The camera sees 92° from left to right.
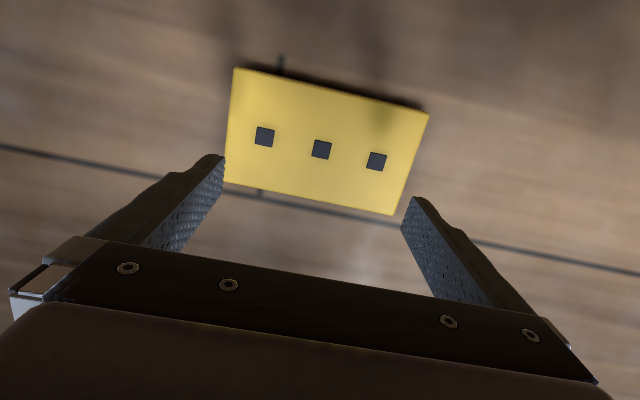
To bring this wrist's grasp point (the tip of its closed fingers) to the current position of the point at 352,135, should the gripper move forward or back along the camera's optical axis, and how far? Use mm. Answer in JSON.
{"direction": "forward", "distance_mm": 55}

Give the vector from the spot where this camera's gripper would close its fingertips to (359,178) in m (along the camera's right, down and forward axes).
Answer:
(0.034, -0.015, 0.069)

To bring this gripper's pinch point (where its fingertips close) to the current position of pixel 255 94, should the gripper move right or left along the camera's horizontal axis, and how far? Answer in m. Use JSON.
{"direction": "left", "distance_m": 0.046}

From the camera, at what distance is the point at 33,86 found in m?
0.239

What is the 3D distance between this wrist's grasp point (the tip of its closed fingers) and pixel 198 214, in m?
0.069

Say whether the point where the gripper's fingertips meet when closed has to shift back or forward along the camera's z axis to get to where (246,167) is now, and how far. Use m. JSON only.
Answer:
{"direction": "forward", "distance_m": 0.065}

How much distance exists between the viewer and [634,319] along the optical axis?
1.113 feet

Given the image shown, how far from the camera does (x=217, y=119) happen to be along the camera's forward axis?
250 mm

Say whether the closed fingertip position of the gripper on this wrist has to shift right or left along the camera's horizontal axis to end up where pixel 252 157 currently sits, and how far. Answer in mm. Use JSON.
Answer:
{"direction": "left", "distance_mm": 52}

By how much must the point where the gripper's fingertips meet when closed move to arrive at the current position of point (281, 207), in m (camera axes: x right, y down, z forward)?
(-0.033, 0.010, 0.096)

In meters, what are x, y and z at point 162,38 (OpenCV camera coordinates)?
(-0.115, -0.118, 0.226)

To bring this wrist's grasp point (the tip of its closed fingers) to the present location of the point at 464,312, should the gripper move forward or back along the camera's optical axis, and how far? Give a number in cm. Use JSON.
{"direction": "back", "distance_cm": 11.0}

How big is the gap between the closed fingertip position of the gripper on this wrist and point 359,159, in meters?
0.077

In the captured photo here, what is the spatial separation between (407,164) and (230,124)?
142 mm

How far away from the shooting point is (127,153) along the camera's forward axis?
0.855 feet

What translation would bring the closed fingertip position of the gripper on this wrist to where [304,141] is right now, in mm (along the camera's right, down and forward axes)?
(-10, -43, 57)

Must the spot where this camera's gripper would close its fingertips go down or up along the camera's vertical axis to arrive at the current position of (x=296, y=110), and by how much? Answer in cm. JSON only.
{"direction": "up", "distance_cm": 6.4}

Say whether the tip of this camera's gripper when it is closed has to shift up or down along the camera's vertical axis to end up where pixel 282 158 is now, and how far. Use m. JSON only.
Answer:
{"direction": "up", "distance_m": 0.030}

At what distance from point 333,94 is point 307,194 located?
8.2 cm

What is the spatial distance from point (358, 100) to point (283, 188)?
91 millimetres
